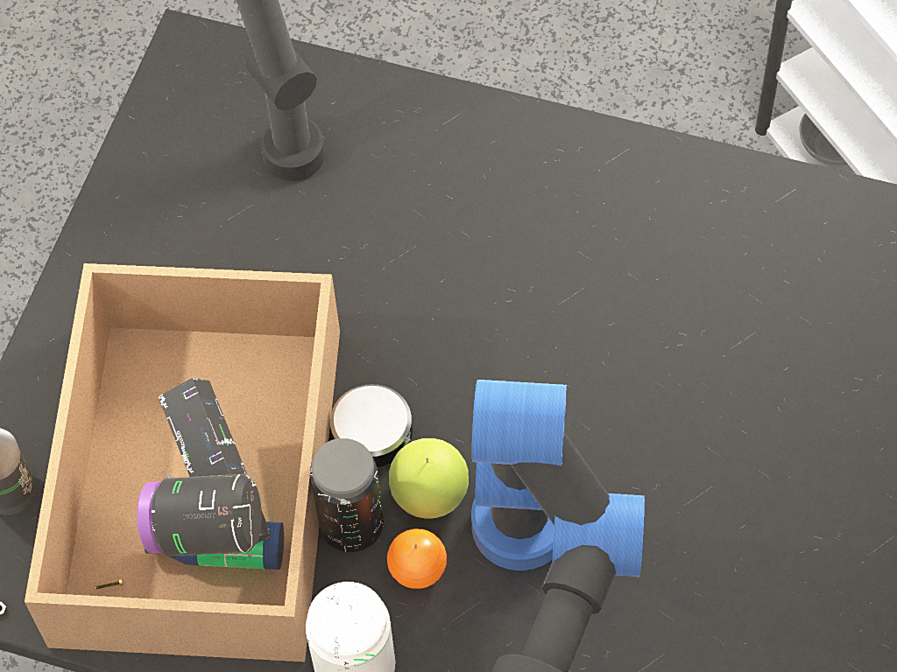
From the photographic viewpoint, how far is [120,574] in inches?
87.41

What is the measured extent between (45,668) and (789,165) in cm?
116.5

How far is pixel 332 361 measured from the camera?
7.531 feet

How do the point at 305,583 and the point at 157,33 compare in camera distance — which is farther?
the point at 157,33

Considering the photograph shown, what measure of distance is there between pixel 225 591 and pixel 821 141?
135.2 cm

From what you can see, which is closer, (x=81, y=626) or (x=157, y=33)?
(x=81, y=626)

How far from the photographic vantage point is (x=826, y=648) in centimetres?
216.3

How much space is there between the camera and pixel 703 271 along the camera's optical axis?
7.812 feet

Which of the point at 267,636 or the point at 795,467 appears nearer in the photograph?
the point at 267,636

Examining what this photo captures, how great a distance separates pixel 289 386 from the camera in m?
2.322

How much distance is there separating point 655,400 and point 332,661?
0.478 metres

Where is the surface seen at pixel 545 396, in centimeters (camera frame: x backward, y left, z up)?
(-197.2, -8.8, -5.5)

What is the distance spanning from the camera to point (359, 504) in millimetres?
2130

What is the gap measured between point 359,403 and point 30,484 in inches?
13.79

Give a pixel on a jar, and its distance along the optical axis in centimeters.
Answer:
(347,494), 210.9 centimeters

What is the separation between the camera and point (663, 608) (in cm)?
218.9

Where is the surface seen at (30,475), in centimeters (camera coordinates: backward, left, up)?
(-224.8, 43.3, -14.4)

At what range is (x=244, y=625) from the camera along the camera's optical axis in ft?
6.873
